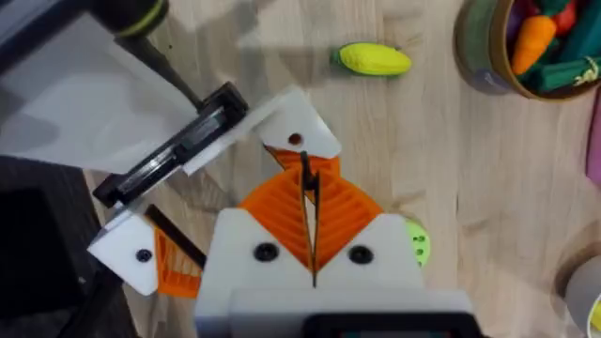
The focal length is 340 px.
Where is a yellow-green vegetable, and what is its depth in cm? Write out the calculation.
Location: (375, 58)
Endpoints: (330, 57), (410, 61)
Size in the image = √((410 - 330)² + (61 - 57)²) = 80 px
Physical size ≈ 8.7 cm
Depth = focal length × physical size / size in the image = 340 × 8.7 / 80 = 37.0 cm
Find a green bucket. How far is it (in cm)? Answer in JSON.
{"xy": [470, 56], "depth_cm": 37.4}
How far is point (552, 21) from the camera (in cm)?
34.1
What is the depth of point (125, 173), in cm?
19.5
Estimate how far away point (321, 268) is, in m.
0.14
